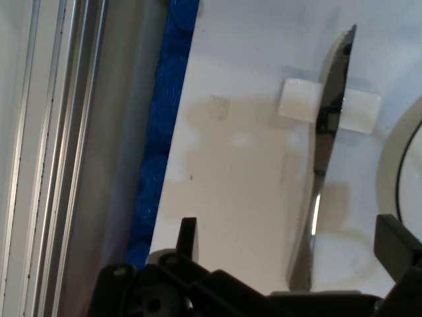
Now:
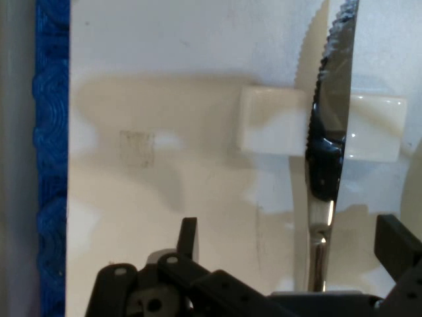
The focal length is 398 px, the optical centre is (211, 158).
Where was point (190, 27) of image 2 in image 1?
[261, 40]
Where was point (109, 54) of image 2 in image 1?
[212, 51]
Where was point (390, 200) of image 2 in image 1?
[370, 162]
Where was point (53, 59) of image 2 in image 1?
[173, 54]
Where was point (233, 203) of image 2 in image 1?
[270, 150]
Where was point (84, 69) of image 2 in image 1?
[196, 57]
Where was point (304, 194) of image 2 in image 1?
[315, 150]
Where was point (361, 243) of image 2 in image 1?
[347, 188]
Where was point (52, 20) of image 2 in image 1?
[177, 27]
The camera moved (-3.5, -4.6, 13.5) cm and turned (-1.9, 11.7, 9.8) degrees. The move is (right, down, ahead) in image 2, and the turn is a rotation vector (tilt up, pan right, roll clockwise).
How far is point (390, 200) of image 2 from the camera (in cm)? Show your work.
In image 1: (370, 162)
Lens distortion: small
Without the rotation = (370, 162) rotated by (1.9, -11.7, -9.8) degrees = (280, 130)
Parallax in x = 280 − 390 = -110 px
Pixels from centre = 280 − 211 = 69 px
Depth = (focal length × move right − pixels from centre × move ahead) ÷ parallax = (398 × (-3.5) − 69 × 13.5) ÷ (-110) = (-1393 − 931.5) ÷ (-110) = -2324.5 ÷ (-110) = 21.1 cm
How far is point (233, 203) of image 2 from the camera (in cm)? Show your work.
In image 1: (270, 150)
Lens distortion: small
Without the rotation = (270, 150) rotated by (1.9, -11.7, -9.8) degrees = (185, 134)
Parallax in y = 134 − 203 = -69 px
Pixels from centre = 134 − 158 = -24 px
Depth = (focal length × move down − pixels from centre × move ahead) ÷ parallax = (398 × (-4.6) − (-24) × 13.5) ÷ (-69) = (-1830.8 − (-324)) ÷ (-69) = -1506.8 ÷ (-69) = 21.8 cm
